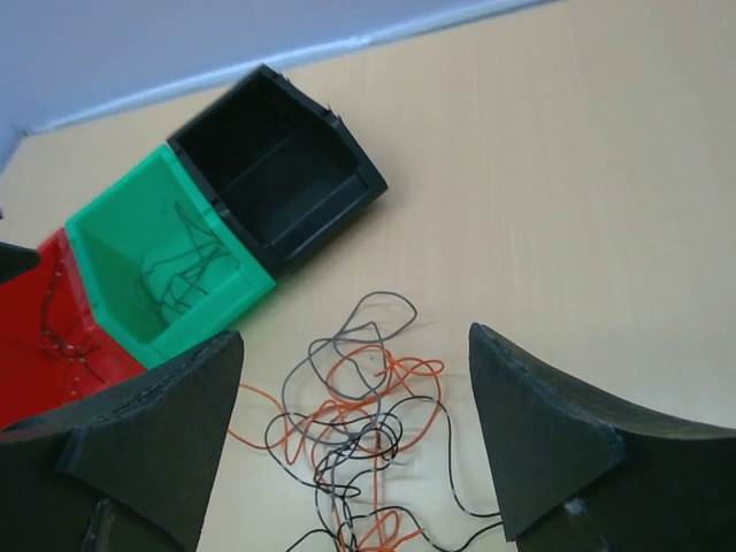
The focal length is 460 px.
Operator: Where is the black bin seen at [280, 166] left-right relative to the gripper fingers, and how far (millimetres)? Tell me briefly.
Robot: Close to 86 mm left.
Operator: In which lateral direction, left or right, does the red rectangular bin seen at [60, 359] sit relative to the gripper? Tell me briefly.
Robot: For the red rectangular bin seen at [60, 359], it's left.
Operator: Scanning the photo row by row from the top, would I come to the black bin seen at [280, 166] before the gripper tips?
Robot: Yes.
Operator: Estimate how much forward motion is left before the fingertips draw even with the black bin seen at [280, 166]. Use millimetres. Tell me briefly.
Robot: Approximately 310 mm.
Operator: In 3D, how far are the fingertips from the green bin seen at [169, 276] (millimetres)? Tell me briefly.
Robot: 353 mm in a straight line.
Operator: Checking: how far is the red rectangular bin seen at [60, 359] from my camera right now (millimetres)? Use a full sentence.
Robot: The camera is 442 mm from the red rectangular bin seen at [60, 359].
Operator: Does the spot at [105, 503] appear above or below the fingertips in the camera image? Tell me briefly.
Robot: The spot at [105, 503] appears below the fingertips in the camera image.
